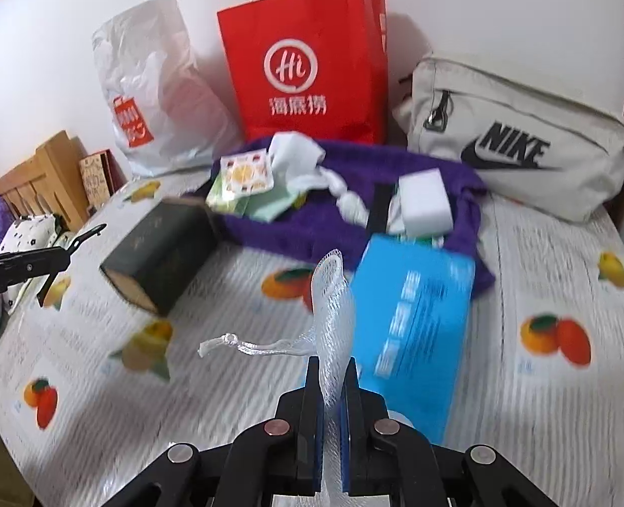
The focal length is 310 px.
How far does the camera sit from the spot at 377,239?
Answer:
Looking through the camera, the spot at 377,239 is about 9.6 inches away.
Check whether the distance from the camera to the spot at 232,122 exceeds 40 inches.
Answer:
Nope
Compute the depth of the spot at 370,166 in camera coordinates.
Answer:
Seen from the camera, the spot at 370,166 lies at a depth of 16.6 inches.
